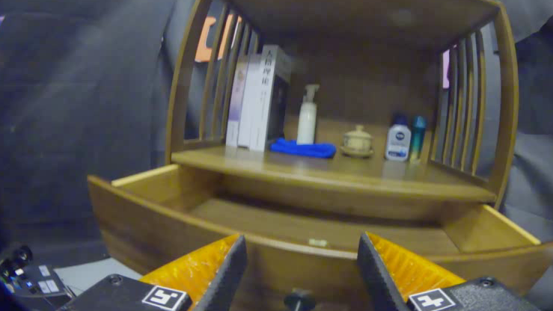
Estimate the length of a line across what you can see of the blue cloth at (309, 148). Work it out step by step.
Physical span ≈ 14.0 cm
Opposite edges: (271, 145), (334, 151)
Apparent span = √((334 - 271)² + (151 - 145)²) = 63 px
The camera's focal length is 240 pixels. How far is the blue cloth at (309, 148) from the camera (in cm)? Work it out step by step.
Depth = focal length · physical span / apparent span = 240 · 14.0 / 63 = 53.3 cm
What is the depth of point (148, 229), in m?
0.17
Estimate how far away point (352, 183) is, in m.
0.32
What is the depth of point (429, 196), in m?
0.29
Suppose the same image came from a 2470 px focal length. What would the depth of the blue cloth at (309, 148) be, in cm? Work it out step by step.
Depth = focal length · physical span / apparent span = 2470 · 14.0 / 63 = 548.9 cm
